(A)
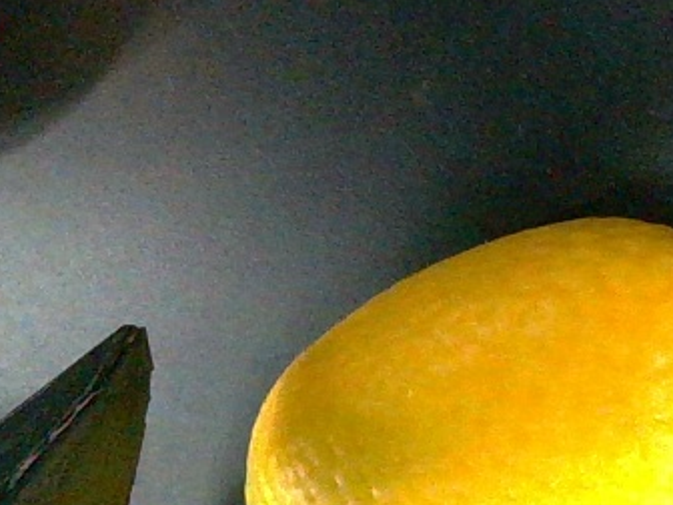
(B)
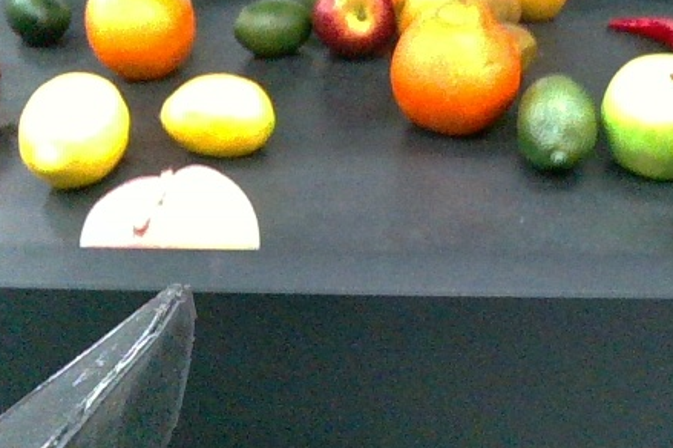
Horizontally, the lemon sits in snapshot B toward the left.
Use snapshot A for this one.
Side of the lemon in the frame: right.
